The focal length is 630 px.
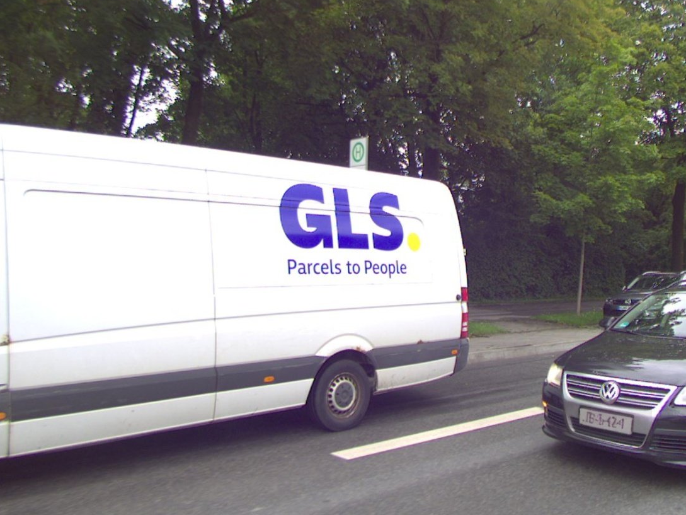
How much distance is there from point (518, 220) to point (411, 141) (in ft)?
37.8

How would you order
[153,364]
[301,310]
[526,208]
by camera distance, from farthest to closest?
[526,208] → [301,310] → [153,364]

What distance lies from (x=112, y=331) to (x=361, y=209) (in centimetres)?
275

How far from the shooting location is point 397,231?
669cm

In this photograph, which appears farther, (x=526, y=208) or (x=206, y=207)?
(x=526, y=208)

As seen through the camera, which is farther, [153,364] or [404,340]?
[404,340]

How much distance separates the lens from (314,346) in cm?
589

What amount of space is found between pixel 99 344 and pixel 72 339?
18 centimetres

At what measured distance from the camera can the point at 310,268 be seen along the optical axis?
19.5ft

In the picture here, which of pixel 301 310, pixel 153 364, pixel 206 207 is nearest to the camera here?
pixel 153 364

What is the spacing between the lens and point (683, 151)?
25.1 m

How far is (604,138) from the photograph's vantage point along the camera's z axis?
20649mm

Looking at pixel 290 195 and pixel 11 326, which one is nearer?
pixel 11 326

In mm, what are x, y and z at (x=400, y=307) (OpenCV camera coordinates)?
(623, 506, 6601)

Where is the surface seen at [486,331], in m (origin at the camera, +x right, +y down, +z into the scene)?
(3.64, 1.78, 15.56)

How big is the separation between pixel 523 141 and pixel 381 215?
16.0 meters

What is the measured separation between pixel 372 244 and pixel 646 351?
2764 millimetres

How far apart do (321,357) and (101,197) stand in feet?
7.72

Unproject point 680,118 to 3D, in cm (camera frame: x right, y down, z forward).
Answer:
(1132, -447, 2053)

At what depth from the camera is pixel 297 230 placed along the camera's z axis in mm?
5897

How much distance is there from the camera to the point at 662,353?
188 inches

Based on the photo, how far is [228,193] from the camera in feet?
18.1

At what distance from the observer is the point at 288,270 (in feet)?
19.0
